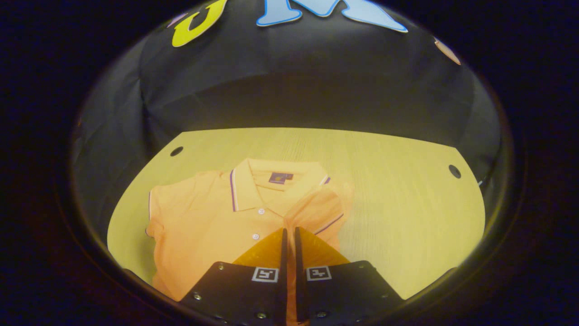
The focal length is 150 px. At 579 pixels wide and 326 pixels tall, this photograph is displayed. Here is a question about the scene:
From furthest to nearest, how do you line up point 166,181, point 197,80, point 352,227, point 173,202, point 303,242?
point 197,80 > point 166,181 > point 173,202 > point 352,227 > point 303,242

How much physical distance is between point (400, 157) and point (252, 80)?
0.422 m

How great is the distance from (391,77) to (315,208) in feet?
1.191

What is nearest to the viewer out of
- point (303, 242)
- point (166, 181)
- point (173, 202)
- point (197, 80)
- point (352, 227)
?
point (303, 242)

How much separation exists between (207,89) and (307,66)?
308 mm

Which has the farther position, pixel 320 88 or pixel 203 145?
pixel 203 145

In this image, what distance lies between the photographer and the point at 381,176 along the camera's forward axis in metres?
0.232

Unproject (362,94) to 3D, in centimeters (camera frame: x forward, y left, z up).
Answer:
(27.7, -17.2, 19.6)

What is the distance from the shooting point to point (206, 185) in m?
0.235

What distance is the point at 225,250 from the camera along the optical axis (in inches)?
5.82

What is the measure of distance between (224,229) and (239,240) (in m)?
0.030

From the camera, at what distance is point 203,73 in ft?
0.967

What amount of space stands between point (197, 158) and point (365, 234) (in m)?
0.403

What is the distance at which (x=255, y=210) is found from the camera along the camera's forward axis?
199mm

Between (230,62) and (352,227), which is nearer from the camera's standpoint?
(352,227)

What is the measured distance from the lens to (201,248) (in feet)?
0.475

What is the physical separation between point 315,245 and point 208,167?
29.0 cm

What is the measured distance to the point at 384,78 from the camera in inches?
8.78

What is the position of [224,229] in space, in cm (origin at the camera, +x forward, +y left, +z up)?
(17.3, 9.4, -10.2)

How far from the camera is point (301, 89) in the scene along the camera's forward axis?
306 millimetres

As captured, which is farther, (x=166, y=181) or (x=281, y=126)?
(x=281, y=126)

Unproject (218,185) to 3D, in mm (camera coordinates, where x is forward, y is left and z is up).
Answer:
(235, 129, -38)

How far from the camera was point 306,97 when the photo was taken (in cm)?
32.1
